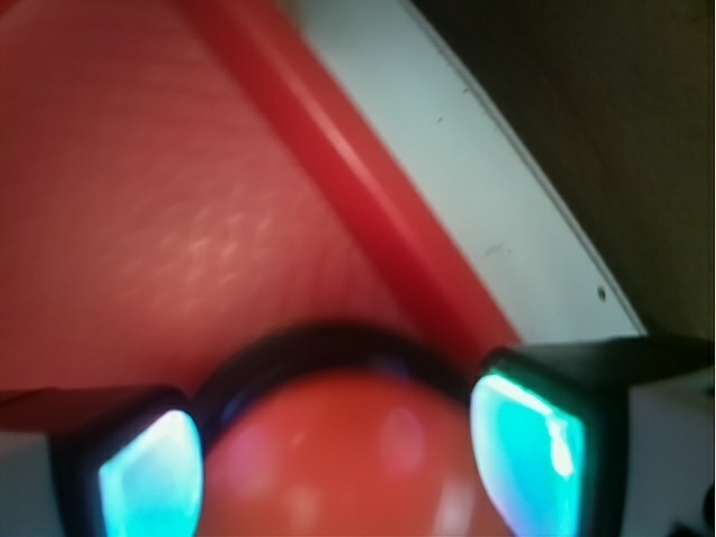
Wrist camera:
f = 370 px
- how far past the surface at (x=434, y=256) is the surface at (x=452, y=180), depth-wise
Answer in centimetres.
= 2.3
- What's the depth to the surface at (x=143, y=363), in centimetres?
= 10.6
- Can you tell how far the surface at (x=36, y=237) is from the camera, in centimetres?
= 10.3
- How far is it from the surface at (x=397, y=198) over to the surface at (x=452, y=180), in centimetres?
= 3.3
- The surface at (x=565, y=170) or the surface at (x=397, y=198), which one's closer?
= surface at (x=397, y=198)
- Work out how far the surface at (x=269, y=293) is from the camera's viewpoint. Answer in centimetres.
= 11.0
